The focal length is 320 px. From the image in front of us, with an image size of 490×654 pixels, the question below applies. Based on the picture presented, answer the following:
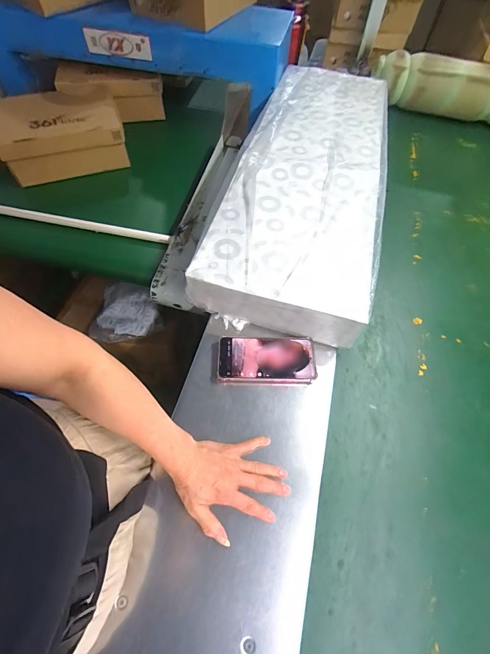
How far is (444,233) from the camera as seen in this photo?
30.59 inches

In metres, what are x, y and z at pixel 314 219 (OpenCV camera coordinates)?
(0.134, -0.207, 0.611)

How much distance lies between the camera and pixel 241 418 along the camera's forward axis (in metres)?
0.491

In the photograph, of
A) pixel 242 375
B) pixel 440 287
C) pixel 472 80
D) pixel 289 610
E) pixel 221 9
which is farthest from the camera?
pixel 472 80

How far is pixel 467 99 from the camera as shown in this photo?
984 millimetres

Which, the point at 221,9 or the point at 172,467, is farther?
the point at 221,9

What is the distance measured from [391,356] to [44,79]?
1311mm

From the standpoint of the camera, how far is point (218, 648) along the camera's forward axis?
1.171ft

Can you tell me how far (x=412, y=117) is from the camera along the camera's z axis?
1.040m

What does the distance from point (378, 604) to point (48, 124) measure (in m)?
1.180

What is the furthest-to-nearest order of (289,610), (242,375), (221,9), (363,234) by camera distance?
(221,9)
(363,234)
(242,375)
(289,610)

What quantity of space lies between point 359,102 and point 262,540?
104.1 centimetres

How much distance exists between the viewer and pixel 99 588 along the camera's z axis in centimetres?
28.7

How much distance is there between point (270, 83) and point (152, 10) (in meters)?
0.354

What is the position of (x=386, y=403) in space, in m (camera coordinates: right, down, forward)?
(0.244, 0.131, 0.545)

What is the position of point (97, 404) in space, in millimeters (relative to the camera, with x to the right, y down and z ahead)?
(-155, 82, 333)

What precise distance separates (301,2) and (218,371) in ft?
3.917

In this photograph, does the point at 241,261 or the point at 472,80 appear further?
the point at 472,80

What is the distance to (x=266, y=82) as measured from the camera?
37.54 inches

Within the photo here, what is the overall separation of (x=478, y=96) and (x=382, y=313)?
87.3 centimetres

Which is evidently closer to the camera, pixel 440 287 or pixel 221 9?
pixel 440 287

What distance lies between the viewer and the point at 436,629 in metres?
0.396

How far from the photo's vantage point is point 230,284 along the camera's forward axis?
0.512 m
